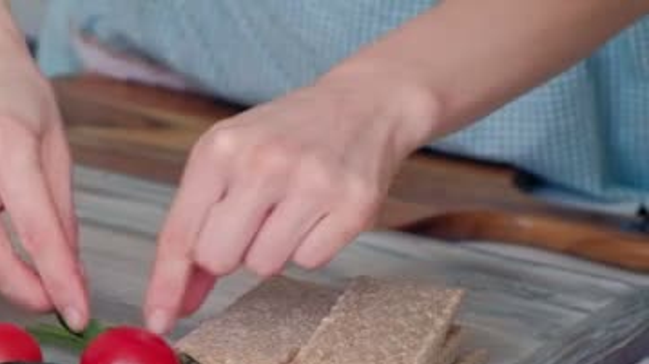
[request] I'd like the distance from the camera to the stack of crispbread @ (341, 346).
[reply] 109.8 cm.
